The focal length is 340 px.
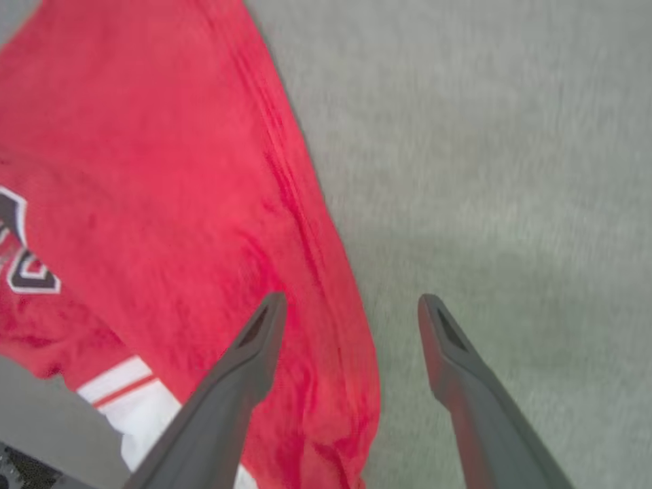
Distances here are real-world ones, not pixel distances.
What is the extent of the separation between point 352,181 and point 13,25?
24.7cm

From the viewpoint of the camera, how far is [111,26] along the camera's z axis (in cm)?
19.6

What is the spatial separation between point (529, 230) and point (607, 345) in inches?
2.37

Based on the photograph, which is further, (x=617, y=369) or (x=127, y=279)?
(x=127, y=279)

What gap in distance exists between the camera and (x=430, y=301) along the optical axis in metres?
0.10

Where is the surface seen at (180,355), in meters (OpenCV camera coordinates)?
(-0.071, 0.054, 0.168)

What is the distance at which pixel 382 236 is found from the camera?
0.516 ft

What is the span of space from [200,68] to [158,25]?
0.130 feet

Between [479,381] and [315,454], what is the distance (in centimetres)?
11.4

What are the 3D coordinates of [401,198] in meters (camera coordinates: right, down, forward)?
(0.036, -0.022, 0.157)

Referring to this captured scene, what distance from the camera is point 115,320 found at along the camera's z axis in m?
0.17

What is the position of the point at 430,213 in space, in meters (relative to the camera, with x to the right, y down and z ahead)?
(0.049, -0.014, 0.154)

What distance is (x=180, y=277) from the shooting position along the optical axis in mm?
170

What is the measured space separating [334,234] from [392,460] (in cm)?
10.8

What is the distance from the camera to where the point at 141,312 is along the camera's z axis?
6.78 inches

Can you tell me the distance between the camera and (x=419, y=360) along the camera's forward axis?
0.15 m

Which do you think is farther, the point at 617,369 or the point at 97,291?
the point at 97,291

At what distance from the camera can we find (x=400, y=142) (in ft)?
0.52

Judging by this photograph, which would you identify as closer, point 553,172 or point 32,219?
point 553,172

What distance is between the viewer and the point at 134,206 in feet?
0.59

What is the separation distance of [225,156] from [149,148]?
4.6 cm
